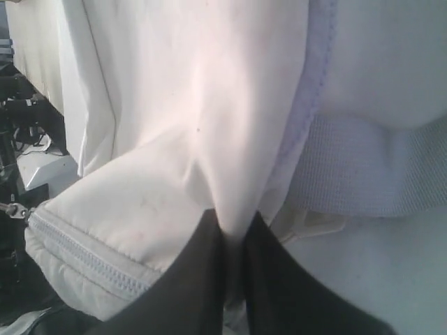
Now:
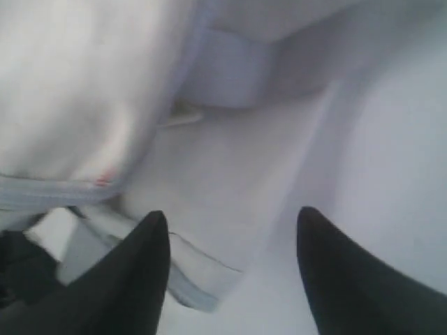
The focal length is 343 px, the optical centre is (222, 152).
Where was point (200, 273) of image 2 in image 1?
out of view
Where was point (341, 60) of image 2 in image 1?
out of view
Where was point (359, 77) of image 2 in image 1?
out of view
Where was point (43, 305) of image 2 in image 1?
on the gripper
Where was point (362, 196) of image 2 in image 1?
out of view
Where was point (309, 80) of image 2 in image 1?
out of view
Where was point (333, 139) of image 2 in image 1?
out of view
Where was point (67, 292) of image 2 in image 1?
on the gripper
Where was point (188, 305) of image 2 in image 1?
out of view
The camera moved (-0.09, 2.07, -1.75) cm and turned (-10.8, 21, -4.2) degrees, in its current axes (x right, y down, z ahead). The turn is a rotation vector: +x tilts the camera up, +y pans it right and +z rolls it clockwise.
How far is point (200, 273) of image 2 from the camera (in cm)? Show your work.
Match in image 1: out of view, so can't triangulate
Estimated depth ≈ 29.1 cm
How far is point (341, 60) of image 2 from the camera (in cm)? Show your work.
Match in image 1: out of view, so can't triangulate
Estimated depth ≈ 20.1 cm
